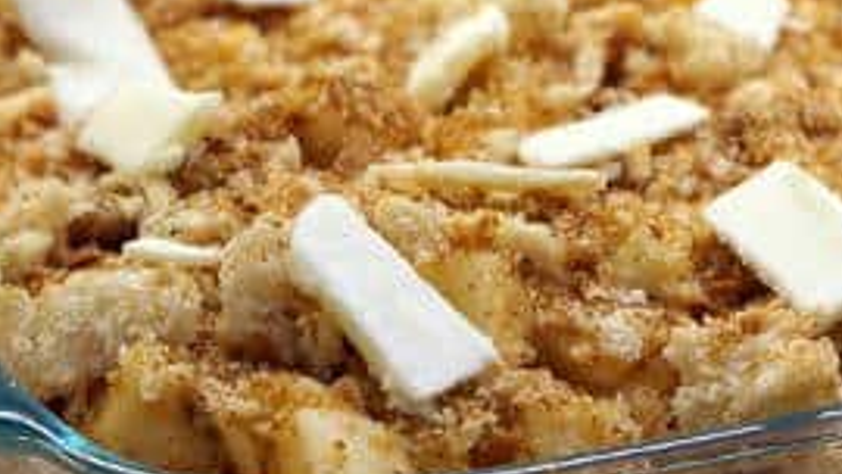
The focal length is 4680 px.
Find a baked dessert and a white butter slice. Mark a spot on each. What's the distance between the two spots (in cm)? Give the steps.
Baked dessert: at (637, 269), depth ≈ 62.4 cm
White butter slice: at (488, 176), depth ≈ 63.4 cm
Gap across the image ≈ 2.4 cm
Depth gap = 63.4 − 62.4 = 1.0 cm
Straight-line distance = √(gap across the image² + depth gap²) = √(2.4² + 1.0²) = 2.6 cm
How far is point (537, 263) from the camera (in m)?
0.62
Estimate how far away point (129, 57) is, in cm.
67.7
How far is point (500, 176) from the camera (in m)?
0.63
